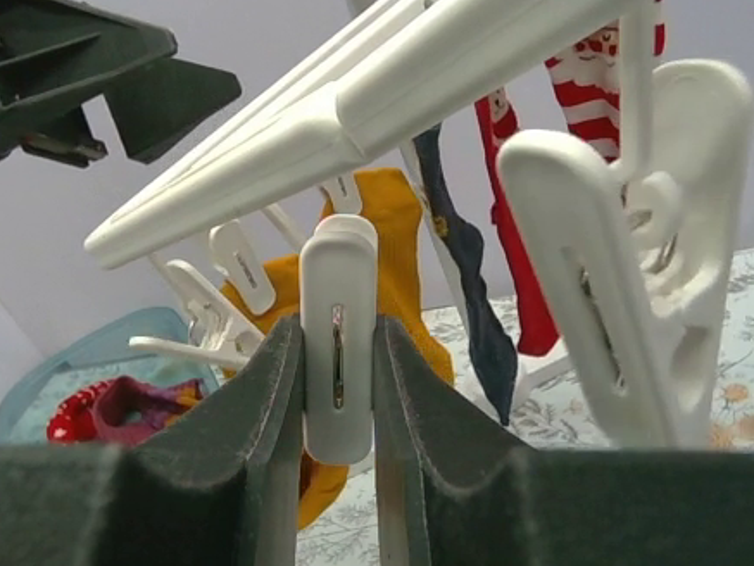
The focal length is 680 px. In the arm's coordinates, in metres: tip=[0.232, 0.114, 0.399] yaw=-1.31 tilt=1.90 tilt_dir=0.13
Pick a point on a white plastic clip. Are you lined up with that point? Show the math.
White plastic clip: at (337, 273)
Spot straight below the gripper: (341, 334)
Offset right in the picture ≈ 0.008 m
Offset up in the picture ≈ -0.012 m (as if seen from straight overhead; perspective puts the point's pixel above the landing spot)
Picture right, in the arm's axes = (cos(yaw), sin(yaw)) = (cos(-1.31), sin(-1.31)) = (0.258, -0.966)
Picture up, in the arm's axes = (-sin(yaw), cos(yaw)) = (0.966, 0.258)
Move = offset right × picture right + offset up × picture up = 0.008 × (0.258, -0.966) + (-0.012) × (0.966, 0.258) = (-0.010, -0.011) m
Target = tip + move = (0.232, 0.114) + (-0.010, -0.011) = (0.222, 0.103) m
Length of the move = √((-0.010)² + (-0.011)²) = 0.015 m
Lined up (within 0.02 m)? 0.015 < 0.02, so yes
